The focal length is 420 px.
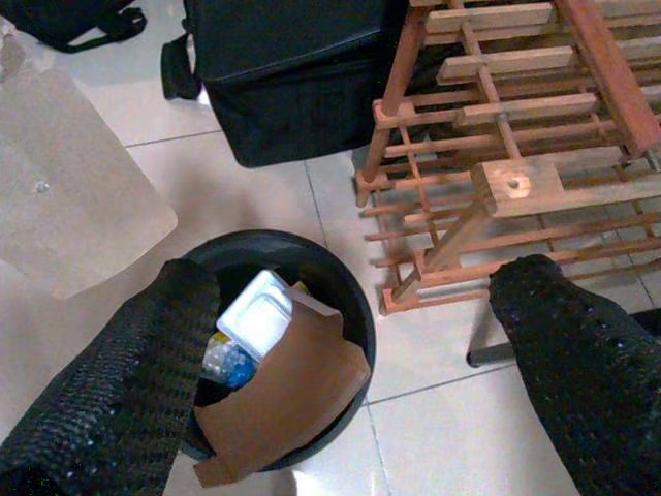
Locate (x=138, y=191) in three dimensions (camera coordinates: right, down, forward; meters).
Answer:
(-0.088, -0.025, 0.193)

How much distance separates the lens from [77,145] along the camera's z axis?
168mm

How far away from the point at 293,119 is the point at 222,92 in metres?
0.118

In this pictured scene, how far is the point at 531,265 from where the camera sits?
0.093 metres

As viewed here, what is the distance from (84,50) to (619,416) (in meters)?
1.034

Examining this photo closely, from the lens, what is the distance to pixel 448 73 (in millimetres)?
307

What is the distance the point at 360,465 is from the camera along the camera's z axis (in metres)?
0.609

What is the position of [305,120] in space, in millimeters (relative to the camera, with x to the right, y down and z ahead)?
(-35, -201, 670)

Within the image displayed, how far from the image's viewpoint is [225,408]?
0.483m

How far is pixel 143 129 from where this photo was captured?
0.783 metres

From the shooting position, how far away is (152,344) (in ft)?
0.222

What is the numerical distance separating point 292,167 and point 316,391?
45.3 centimetres

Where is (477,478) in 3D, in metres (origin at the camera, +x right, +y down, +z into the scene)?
(0.223, 0.346, 0.608)

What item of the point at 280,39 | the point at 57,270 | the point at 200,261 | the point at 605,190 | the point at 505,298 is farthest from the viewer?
the point at 280,39

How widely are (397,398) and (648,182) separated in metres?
0.477

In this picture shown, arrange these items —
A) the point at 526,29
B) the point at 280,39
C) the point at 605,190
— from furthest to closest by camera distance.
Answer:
the point at 280,39, the point at 526,29, the point at 605,190

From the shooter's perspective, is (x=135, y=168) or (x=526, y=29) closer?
(x=135, y=168)

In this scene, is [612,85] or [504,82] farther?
[504,82]

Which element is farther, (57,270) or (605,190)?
(605,190)

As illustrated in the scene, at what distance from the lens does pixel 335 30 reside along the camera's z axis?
534mm

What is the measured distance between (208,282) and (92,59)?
946 millimetres

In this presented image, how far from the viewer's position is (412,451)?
0.618 meters

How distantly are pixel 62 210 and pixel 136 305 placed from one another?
0.126 meters
